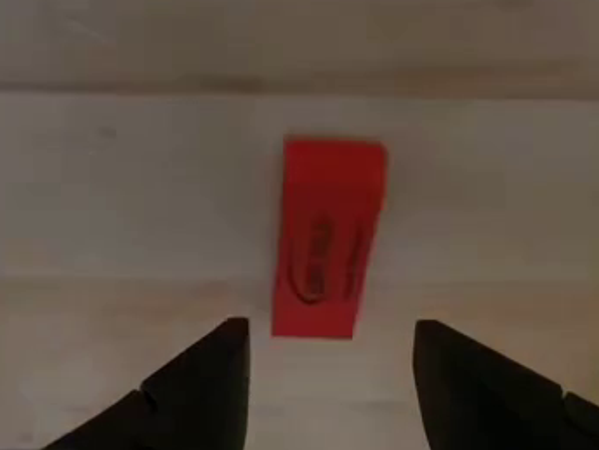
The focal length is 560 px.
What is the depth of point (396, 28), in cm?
9.6
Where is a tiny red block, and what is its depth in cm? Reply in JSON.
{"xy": [329, 237], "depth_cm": 11.9}
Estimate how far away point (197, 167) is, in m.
0.113
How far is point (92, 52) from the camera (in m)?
0.099
